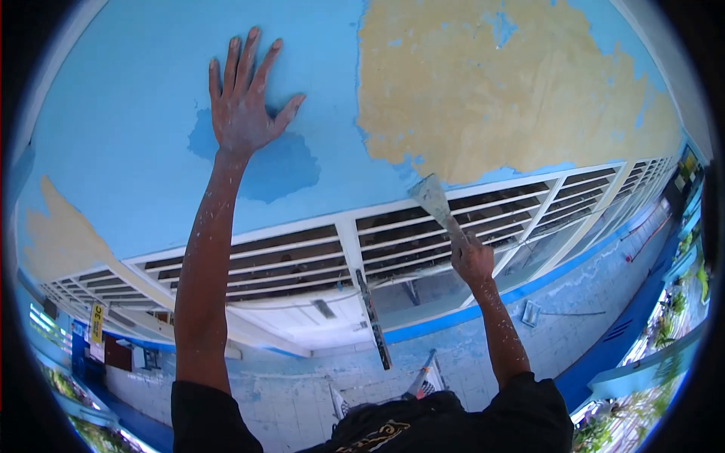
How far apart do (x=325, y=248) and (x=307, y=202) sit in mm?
248

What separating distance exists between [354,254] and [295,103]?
18.67 inches

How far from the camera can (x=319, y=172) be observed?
1.348ft

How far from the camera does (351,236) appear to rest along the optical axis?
1.974 ft

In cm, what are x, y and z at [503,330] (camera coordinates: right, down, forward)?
(27.8, 22.5, 36.7)

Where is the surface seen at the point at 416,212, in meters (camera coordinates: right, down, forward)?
(0.140, -0.018, 0.626)

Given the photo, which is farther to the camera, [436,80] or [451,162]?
[451,162]

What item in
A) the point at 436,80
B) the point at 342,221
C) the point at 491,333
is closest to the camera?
the point at 436,80

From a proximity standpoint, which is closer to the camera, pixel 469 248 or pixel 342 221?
pixel 469 248

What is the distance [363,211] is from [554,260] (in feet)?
6.847

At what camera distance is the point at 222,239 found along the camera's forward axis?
0.850 feet

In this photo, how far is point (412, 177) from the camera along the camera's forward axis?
1.530ft

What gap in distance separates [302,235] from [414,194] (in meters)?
0.306

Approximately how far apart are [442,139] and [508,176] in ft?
0.905

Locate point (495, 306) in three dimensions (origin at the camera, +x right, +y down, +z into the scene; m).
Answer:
(0.269, 0.180, 0.401)

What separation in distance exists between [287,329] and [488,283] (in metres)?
1.745

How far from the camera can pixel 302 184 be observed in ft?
1.395

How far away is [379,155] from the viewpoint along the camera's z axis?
1.340ft

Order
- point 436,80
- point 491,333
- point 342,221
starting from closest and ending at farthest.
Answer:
point 436,80 < point 491,333 < point 342,221

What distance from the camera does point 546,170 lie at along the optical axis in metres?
0.555

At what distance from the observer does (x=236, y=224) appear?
0.464 m

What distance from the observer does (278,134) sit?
0.991 ft
